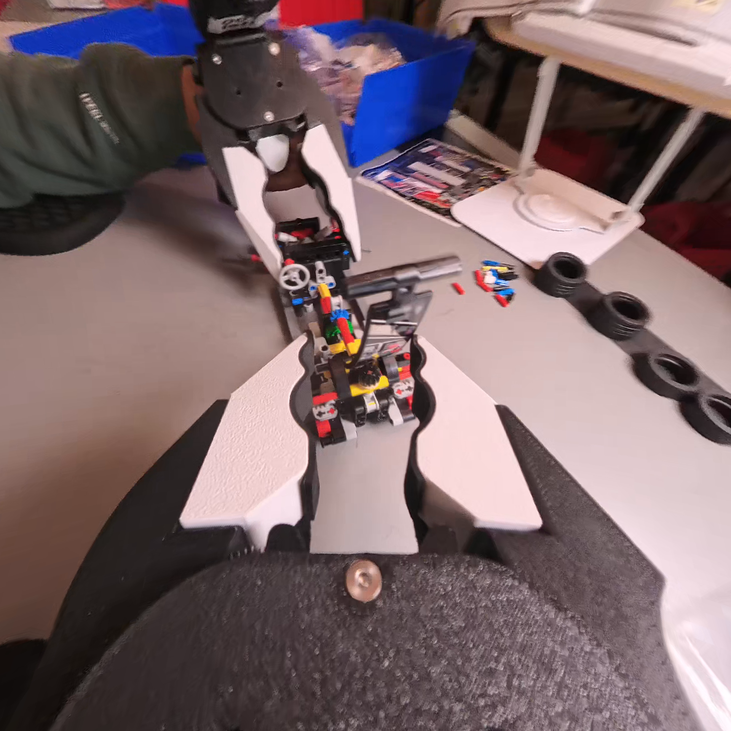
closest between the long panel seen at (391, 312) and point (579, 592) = point (579, 592)
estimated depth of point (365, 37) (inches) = 19.6
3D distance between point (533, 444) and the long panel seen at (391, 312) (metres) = 0.069
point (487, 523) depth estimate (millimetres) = 62
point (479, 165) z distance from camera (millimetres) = 471
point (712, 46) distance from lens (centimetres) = 21.0
